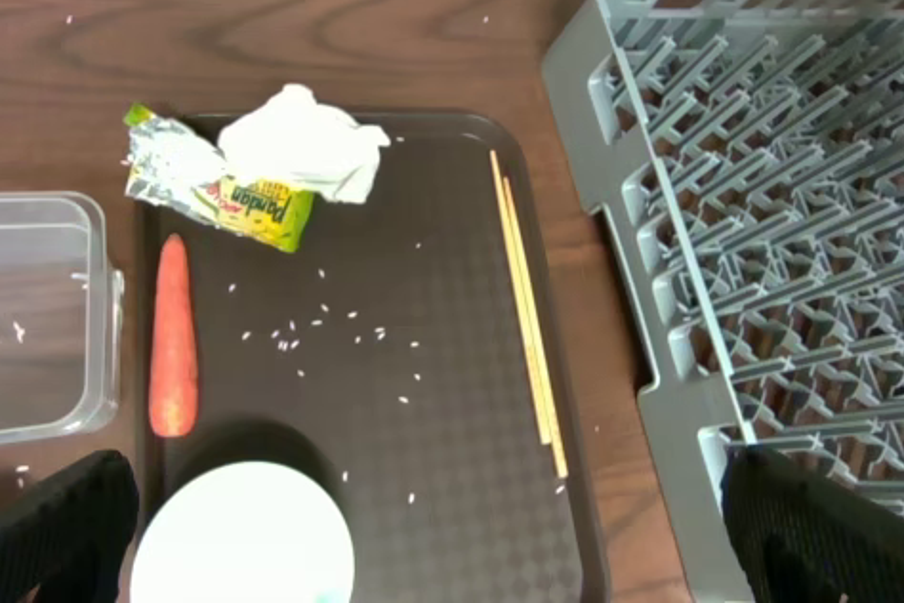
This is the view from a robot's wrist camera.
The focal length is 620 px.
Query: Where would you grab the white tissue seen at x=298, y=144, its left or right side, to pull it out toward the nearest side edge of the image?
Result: Left.
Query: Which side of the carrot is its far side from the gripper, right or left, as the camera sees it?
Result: Left.
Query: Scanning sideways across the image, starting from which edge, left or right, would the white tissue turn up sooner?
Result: Left.
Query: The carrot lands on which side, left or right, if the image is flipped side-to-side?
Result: Right.
